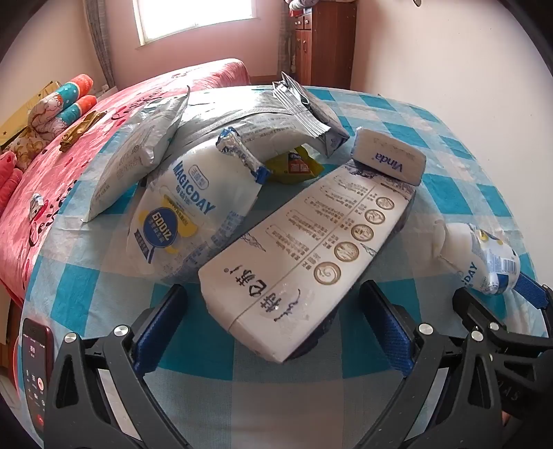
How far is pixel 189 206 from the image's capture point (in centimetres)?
9.4

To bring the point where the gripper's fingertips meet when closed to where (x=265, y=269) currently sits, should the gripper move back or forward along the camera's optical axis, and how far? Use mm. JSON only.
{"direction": "back", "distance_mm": 44}

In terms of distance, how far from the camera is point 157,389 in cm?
7.8

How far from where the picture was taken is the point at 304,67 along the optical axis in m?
1.353

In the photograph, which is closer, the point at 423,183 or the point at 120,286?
the point at 120,286

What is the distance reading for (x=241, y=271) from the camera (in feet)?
0.285

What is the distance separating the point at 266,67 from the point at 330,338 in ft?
8.874

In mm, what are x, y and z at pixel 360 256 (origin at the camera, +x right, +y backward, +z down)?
(38, -86, 14)

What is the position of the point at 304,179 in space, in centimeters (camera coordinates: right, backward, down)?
(2.4, -16.0, -3.6)

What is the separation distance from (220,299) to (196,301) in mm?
44

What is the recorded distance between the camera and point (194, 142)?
12.3 centimetres

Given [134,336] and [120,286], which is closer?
[134,336]

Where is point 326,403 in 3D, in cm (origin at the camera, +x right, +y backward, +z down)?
(2.7, -7.7, 9.1)

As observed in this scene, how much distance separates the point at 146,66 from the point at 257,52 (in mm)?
1420

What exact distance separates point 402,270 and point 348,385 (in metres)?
0.081

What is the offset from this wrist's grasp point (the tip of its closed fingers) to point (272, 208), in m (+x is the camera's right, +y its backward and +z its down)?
(-0.001, -0.021, -0.047)

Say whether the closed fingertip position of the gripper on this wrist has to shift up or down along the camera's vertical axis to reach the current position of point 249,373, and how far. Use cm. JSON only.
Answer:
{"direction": "down", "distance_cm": 4.1}

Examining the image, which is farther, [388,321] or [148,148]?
[148,148]

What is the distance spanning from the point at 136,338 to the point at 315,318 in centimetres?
7.0

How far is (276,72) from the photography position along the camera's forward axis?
2.044 metres

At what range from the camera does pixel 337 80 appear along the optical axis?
124.0 cm

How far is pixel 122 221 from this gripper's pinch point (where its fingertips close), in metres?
0.136

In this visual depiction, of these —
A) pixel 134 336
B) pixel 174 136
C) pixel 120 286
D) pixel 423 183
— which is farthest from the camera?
pixel 423 183

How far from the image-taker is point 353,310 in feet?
0.353

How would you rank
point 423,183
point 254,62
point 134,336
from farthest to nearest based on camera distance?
point 254,62 → point 423,183 → point 134,336

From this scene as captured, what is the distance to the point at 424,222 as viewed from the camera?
142 mm

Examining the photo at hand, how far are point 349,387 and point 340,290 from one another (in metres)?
0.061
